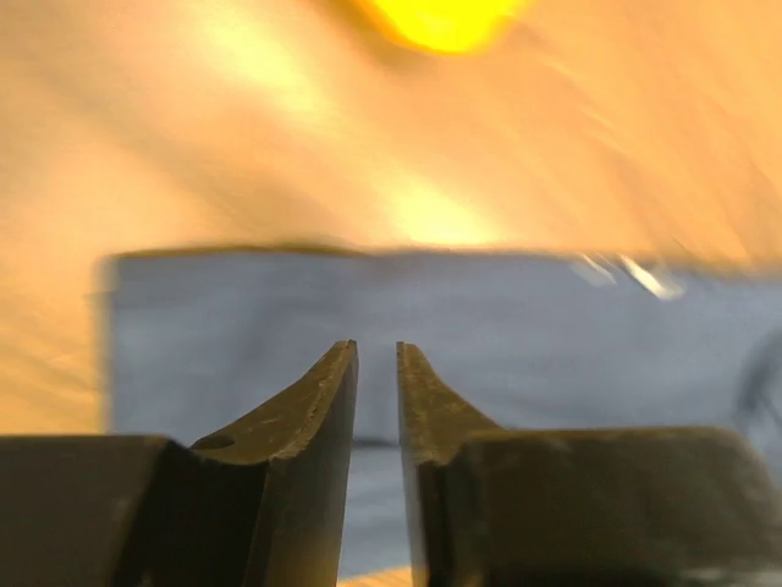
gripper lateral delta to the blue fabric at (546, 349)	right: 0.109 metres
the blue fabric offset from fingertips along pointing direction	0.095 metres
